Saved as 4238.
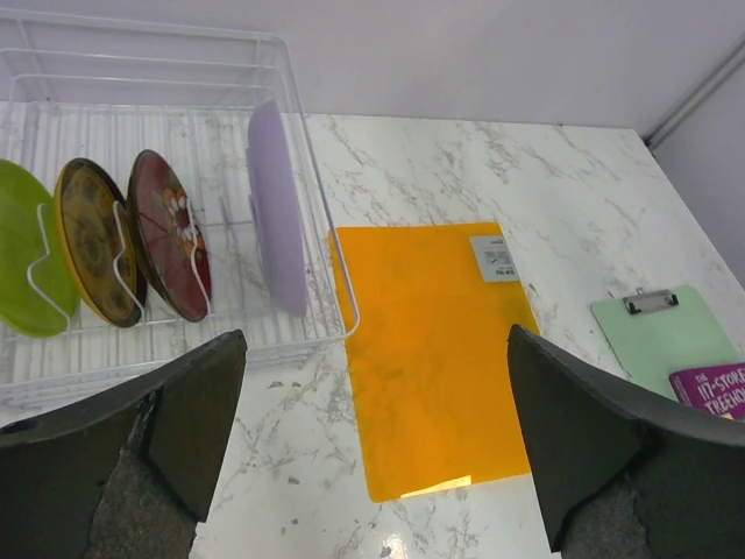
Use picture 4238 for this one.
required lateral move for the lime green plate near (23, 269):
left
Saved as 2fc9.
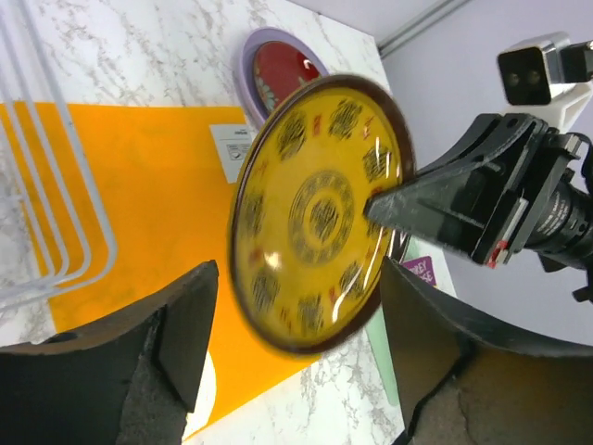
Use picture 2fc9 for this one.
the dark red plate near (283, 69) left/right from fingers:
25 mm to the left
